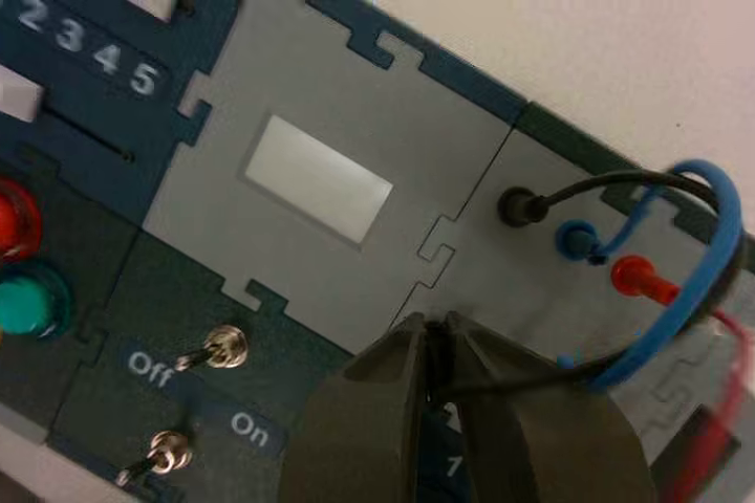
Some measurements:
[request] The length of the pale rectangular panel is what in cm? Answer in a sentence.
[reply] I'd say 4.9cm.
[request] The pale rectangular panel less wide than 1cm? (Y/N)
[reply] N
